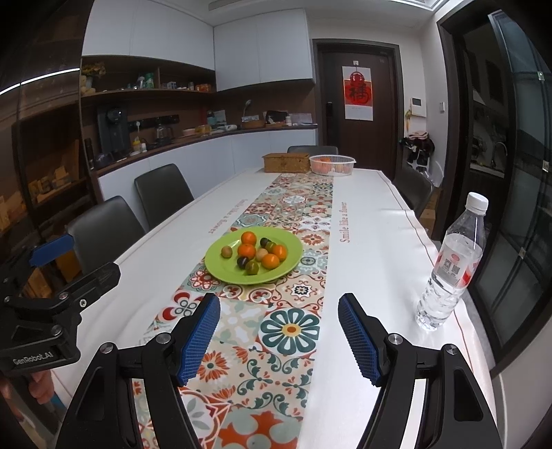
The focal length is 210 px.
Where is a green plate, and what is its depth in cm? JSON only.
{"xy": [223, 268], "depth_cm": 43.9}
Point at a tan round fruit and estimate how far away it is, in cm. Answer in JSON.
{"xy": [261, 251], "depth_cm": 45.7}
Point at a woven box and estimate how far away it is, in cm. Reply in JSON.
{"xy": [276, 162], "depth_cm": 116.1}
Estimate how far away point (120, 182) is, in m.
0.907
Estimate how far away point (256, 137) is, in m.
2.016
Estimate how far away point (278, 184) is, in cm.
97.5
